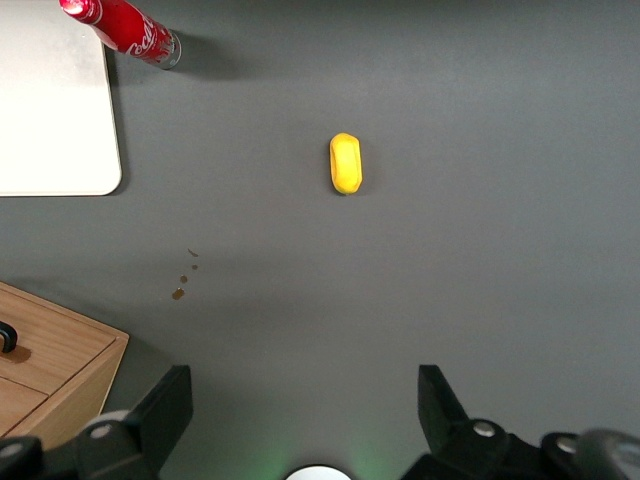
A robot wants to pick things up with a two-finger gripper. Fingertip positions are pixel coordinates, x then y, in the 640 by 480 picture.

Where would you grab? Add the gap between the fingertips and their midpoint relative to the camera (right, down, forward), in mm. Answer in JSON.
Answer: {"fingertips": [[324, 165], [366, 161]], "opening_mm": 60, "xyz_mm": [29, -108, 541]}

